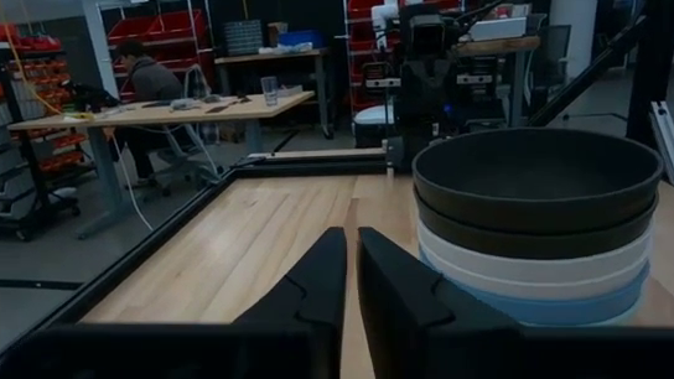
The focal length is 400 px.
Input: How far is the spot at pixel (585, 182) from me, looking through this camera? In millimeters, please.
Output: I'd say 318 mm.
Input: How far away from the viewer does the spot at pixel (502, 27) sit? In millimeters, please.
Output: Its depth is about 2522 mm.
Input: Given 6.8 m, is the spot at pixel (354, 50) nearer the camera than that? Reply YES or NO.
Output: YES.
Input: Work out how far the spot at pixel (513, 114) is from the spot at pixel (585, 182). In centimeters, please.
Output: Approximately 250.5 cm.
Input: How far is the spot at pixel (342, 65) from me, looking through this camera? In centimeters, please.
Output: I'd estimate 502.4 cm.
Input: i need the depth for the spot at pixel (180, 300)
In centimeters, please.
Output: 42.7 cm or so.
